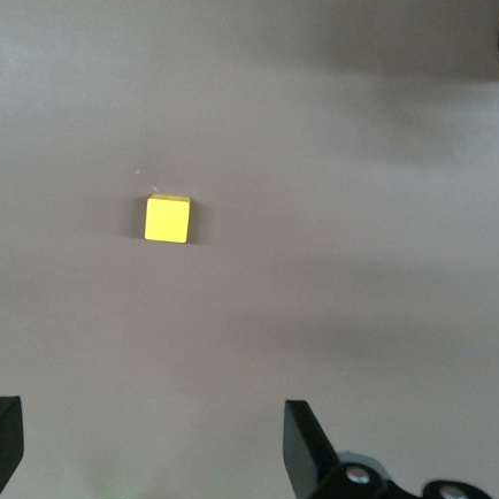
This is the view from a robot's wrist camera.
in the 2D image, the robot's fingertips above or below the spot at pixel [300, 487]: above
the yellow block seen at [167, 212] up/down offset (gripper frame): up: 2.4 in
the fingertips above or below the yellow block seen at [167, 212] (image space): below
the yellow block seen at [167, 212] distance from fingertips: 14.7 in
